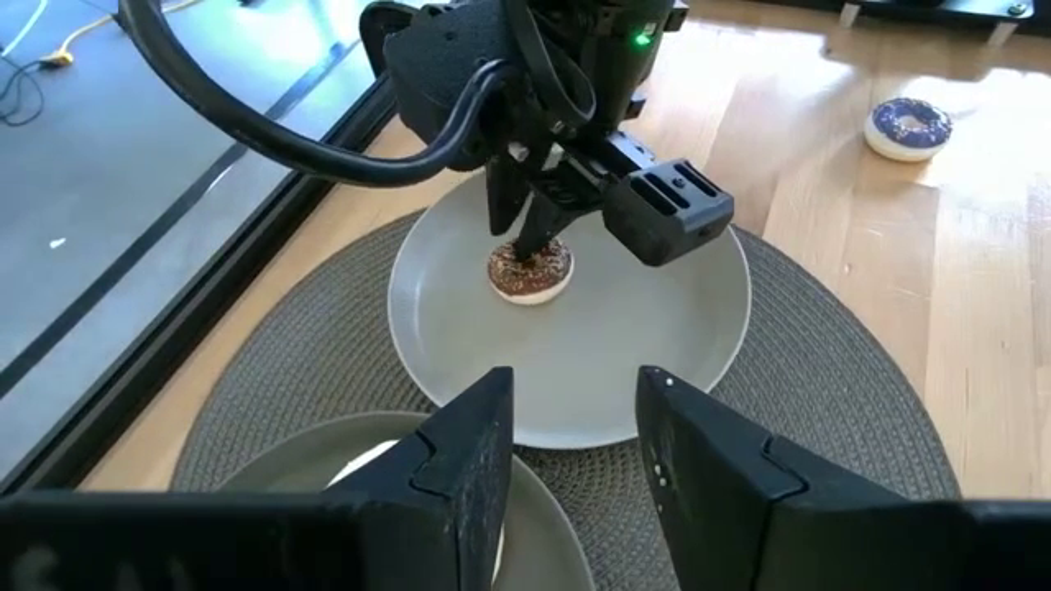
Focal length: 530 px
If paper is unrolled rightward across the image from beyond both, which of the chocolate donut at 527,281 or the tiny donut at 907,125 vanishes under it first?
the chocolate donut
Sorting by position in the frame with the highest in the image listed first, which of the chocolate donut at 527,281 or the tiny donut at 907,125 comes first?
the tiny donut
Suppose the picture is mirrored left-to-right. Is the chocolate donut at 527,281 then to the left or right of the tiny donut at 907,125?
right
